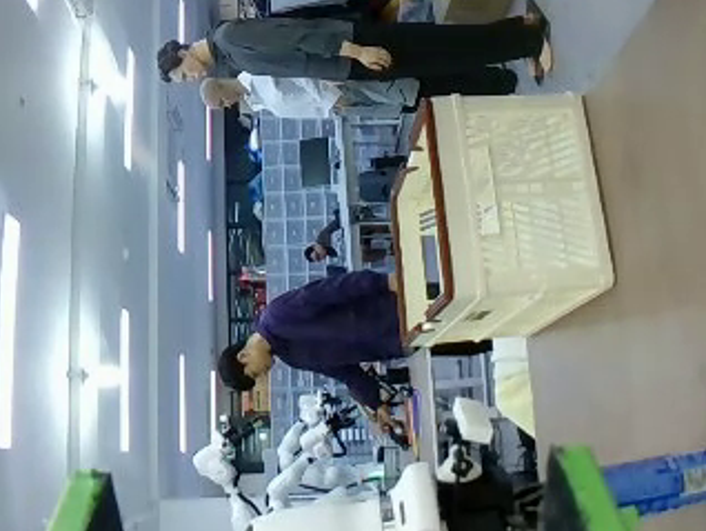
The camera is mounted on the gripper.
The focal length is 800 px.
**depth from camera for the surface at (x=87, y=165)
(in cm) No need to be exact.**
362

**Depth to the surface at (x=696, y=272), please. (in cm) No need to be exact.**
71

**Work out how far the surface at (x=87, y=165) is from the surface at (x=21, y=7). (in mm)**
885

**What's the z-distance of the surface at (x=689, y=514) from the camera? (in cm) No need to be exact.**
73

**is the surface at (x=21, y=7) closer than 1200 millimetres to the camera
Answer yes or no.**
No.

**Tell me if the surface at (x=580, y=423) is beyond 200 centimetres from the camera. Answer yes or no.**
No.

